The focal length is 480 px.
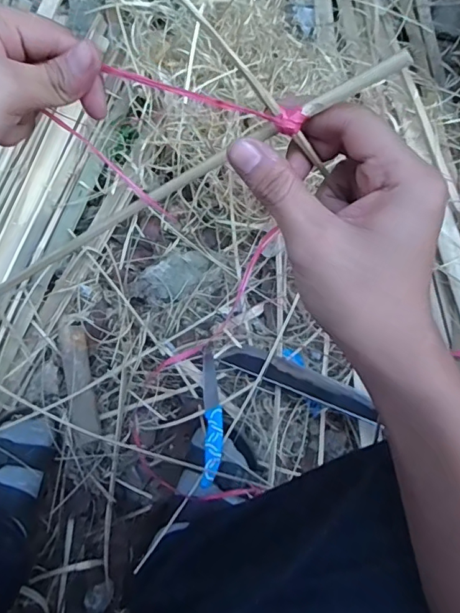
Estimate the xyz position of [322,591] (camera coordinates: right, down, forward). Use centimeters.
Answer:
(5.9, 18.5, 34.3)

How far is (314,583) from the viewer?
0.349m

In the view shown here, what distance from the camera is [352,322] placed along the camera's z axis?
215 mm

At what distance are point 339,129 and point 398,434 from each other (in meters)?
0.149

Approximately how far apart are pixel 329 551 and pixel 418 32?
90.1 centimetres

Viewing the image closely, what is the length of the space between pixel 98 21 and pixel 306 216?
2.523 feet

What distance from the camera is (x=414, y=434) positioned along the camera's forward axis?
242 mm

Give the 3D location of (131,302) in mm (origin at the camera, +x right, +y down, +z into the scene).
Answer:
(-149, -7, 709)

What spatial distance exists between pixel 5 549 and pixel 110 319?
0.293 meters

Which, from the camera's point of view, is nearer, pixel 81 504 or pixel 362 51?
pixel 81 504

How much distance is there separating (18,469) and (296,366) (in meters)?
0.380

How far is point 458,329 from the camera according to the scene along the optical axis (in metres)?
0.625

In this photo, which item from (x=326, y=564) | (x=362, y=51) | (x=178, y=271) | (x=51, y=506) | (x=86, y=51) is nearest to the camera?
(x=86, y=51)

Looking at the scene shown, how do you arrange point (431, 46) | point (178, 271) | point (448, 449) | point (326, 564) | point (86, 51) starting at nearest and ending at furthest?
point (86, 51) < point (448, 449) < point (326, 564) < point (178, 271) < point (431, 46)

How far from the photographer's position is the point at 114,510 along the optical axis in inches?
24.79

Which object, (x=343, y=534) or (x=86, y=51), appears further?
(x=343, y=534)

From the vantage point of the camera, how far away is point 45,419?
2.028ft

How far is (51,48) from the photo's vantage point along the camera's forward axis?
21.6cm

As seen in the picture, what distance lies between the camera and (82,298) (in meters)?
0.686

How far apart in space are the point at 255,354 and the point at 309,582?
0.368m

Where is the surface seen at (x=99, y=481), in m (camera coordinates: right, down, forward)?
(-0.170, 0.224, 0.632)

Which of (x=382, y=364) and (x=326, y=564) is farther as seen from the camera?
(x=326, y=564)

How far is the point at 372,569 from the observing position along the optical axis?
328 millimetres
